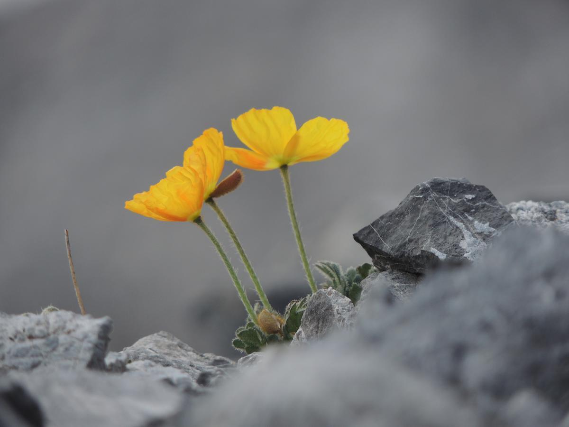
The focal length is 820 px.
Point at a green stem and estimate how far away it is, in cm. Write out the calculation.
Position in the image: (296, 228)
Endpoints: (281, 167), (312, 292)
Size in the image = √((312 - 281)² + (292 - 167)²) = 129 px
Real size ≈ 4.4 cm
Distance from the camera = focal length × real size / size in the image = 820 × 4.4 / 129 = 28.0 cm
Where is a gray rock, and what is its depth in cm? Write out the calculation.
Position in the image: (435, 226)
Endpoints: (363, 247), (501, 205)
Size in the image = √((501 - 363)² + (247 - 205)²) = 144 px
Real size ≈ 4.3 cm
Distance from the camera = focal length × real size / size in the image = 820 × 4.3 / 144 = 24.5 cm
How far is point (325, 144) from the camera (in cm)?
27.3
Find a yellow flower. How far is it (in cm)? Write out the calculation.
Position in the image: (283, 139)
Endpoints: (225, 147), (347, 136)
Size in the image = √((347 - 225)² + (147 - 136)²) = 122 px
Real size ≈ 4.0 cm
Distance from the camera = focal length × real size / size in the image = 820 × 4.0 / 122 = 26.9 cm
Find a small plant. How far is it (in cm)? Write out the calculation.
Position in the image: (205, 188)
Endpoints: (243, 350), (248, 111)
Size in the image = √((248 - 243)² + (350 - 111)²) = 239 px
Real size ≈ 7.8 cm
Distance from the camera = focal length × real size / size in the image = 820 × 7.8 / 239 = 26.8 cm
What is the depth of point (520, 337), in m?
0.154
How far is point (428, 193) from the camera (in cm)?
25.3
